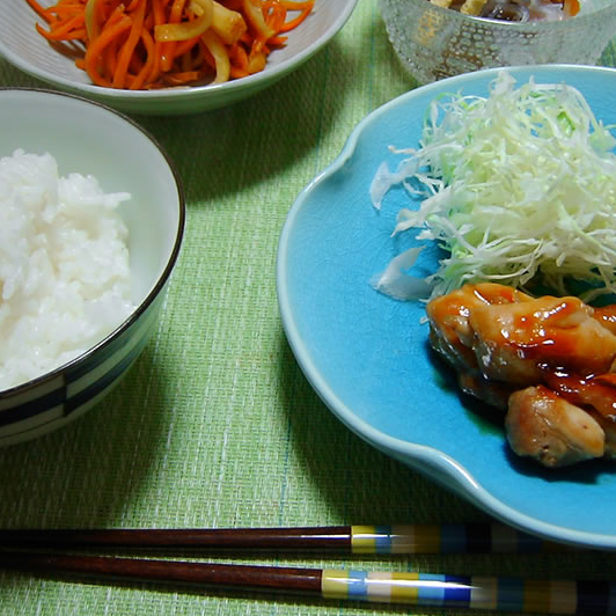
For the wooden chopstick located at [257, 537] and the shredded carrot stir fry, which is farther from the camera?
The shredded carrot stir fry.
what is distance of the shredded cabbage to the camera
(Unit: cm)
Roughly 32.7 cm.
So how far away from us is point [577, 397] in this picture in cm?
Roughly 28.6 cm.
